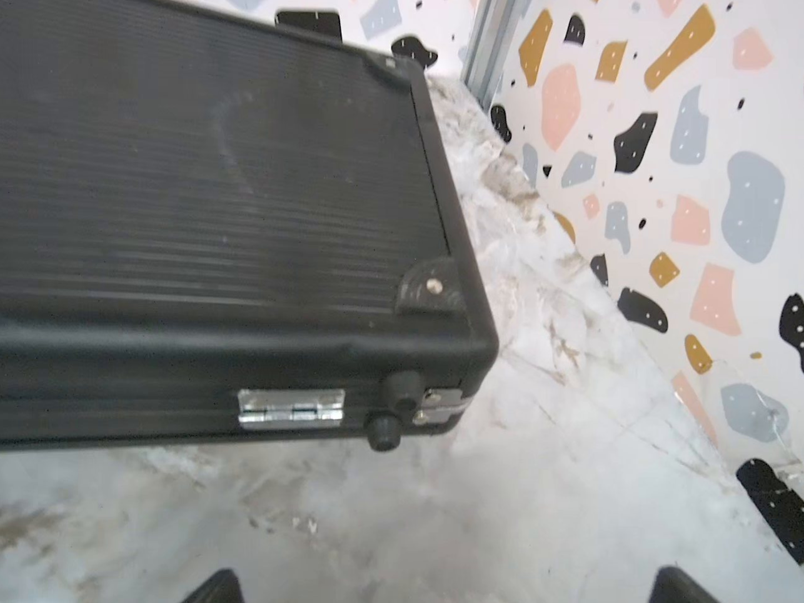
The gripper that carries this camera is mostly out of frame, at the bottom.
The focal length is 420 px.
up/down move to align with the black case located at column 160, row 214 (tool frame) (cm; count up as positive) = 6
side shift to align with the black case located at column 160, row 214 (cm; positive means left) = 9
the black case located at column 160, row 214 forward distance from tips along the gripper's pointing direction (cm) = 7
